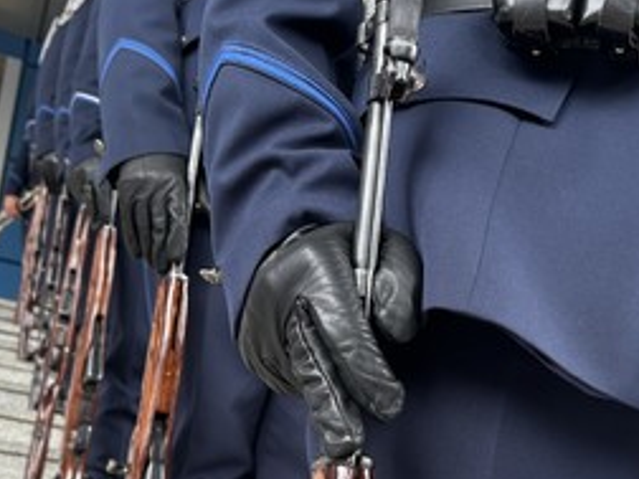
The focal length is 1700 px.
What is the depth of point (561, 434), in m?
1.45
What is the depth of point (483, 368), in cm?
145.5
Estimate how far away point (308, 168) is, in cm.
144.9
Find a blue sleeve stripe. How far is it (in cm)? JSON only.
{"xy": [287, 79], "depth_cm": 146.5}
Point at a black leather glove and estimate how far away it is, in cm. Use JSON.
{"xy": [330, 328], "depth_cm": 139.3}
